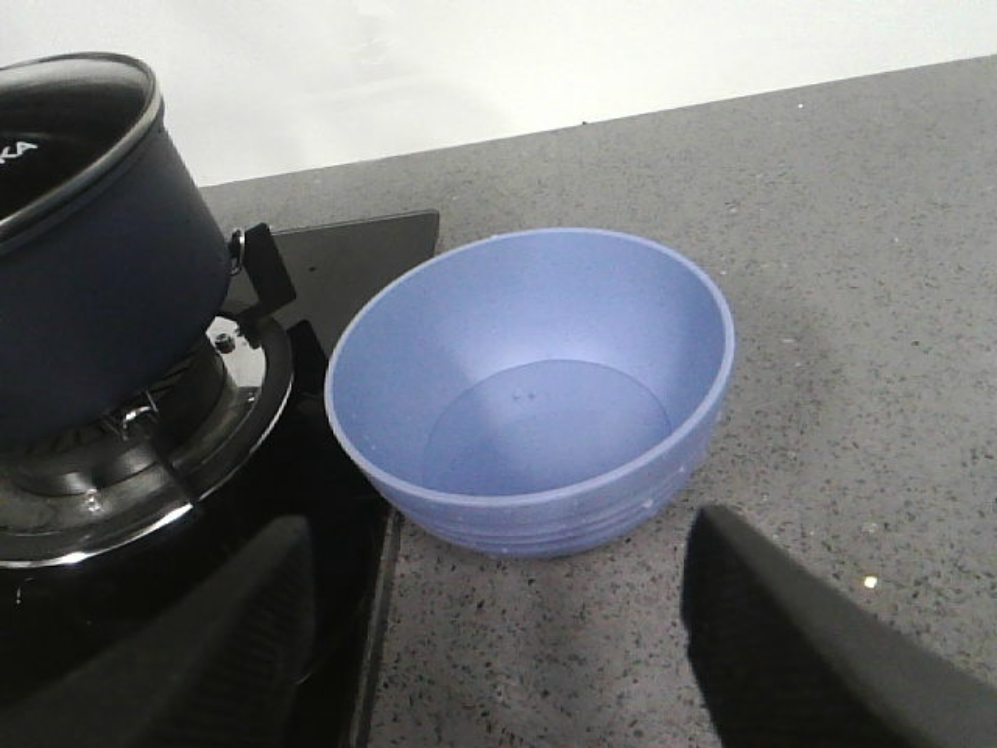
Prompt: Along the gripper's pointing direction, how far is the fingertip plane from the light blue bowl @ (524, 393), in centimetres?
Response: 21.9 centimetres.

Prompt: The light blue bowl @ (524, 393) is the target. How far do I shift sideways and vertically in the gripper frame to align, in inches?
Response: It's 0.4 inches right and 2.6 inches down in the gripper's frame.

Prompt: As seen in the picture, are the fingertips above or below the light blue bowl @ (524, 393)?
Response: The fingertips appear below the light blue bowl @ (524, 393) in the picture.

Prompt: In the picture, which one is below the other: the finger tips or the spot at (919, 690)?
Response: The spot at (919, 690) appears below the finger tips in the picture.

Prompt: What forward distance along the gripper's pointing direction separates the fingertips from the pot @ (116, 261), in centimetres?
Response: Close to 17.7 centimetres.

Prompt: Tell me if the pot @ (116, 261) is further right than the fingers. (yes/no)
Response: No

